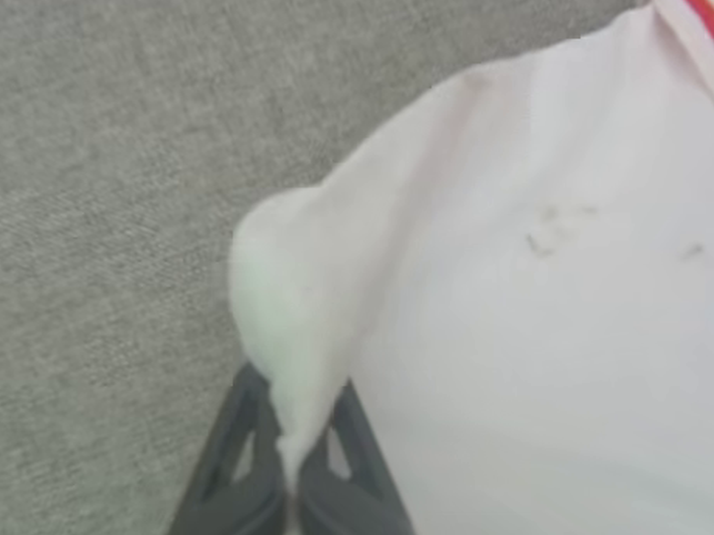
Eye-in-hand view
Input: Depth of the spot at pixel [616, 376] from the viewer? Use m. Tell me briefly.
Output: Close to 0.127 metres.
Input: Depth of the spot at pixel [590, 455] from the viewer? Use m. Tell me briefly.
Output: Close to 0.124 metres.
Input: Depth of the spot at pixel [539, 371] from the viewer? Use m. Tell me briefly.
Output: Close to 0.128 metres.
